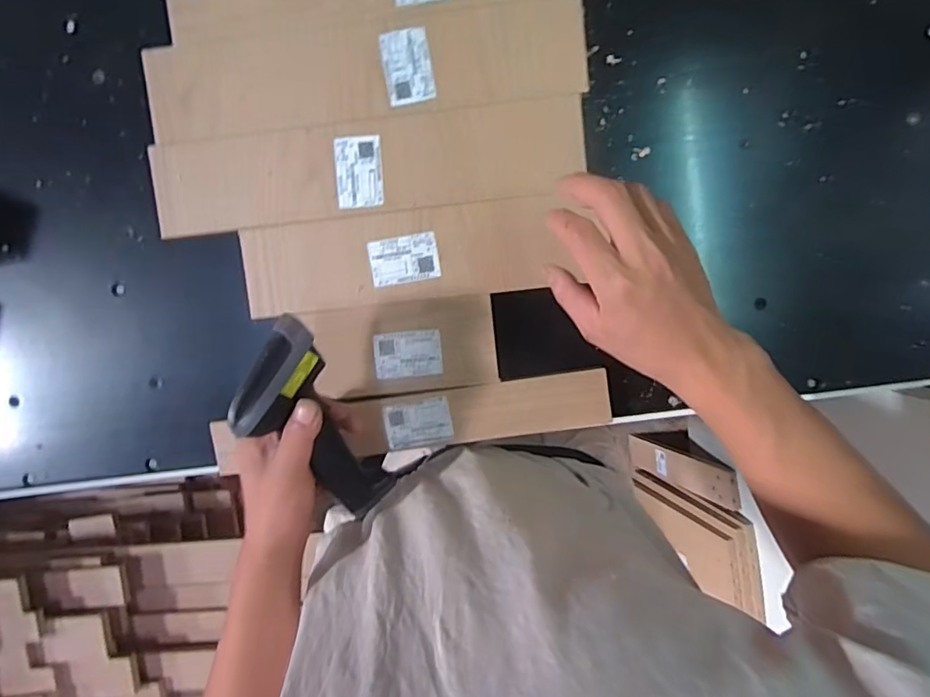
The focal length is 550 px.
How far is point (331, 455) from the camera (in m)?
0.401
